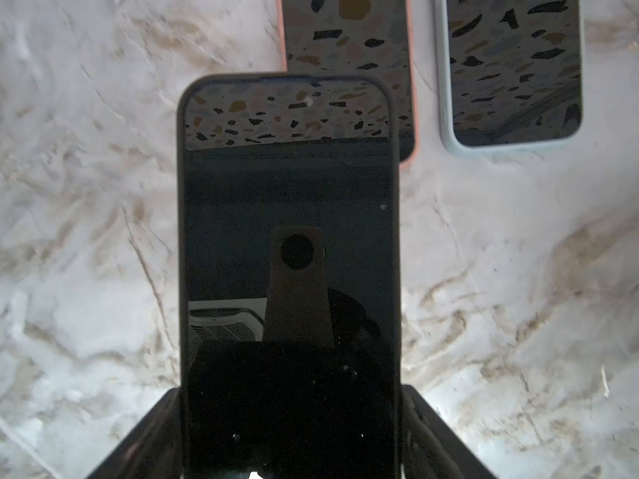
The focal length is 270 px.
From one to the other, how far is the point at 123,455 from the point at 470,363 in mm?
178

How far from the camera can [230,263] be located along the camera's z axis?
87 millimetres

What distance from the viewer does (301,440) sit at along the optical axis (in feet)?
0.280

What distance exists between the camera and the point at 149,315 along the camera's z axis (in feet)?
0.527

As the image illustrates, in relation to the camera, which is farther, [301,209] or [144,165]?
[144,165]

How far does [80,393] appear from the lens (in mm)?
157

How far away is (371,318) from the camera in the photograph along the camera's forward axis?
0.299 feet

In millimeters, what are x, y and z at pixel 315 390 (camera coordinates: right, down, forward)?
(-2, 47, 87)

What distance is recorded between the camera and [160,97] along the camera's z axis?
16.4 centimetres

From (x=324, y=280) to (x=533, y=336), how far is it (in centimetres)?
15.5

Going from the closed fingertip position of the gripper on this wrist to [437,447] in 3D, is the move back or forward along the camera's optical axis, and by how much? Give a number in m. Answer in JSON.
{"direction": "back", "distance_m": 0.022}

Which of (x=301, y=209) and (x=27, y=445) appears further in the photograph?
(x=27, y=445)

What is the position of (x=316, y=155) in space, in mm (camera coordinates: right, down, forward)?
(-2, -26, 92)

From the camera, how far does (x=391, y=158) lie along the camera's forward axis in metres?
0.094

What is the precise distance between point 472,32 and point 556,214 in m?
0.109

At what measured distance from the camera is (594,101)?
0.581ft

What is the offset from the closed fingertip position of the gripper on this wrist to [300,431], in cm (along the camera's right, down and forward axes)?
(0.4, 0.4, -0.6)

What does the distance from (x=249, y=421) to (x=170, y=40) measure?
0.204 m

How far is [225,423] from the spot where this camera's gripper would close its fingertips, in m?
0.022

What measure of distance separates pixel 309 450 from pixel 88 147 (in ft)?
0.665

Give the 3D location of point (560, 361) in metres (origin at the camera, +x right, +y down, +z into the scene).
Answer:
(0.141, 0.068, 0.172)

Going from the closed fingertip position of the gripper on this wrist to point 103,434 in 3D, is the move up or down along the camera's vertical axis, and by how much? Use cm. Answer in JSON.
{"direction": "down", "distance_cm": 6.4}

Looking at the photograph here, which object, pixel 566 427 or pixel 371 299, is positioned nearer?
pixel 371 299

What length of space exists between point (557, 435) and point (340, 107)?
0.216 metres

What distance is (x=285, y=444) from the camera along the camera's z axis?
85mm
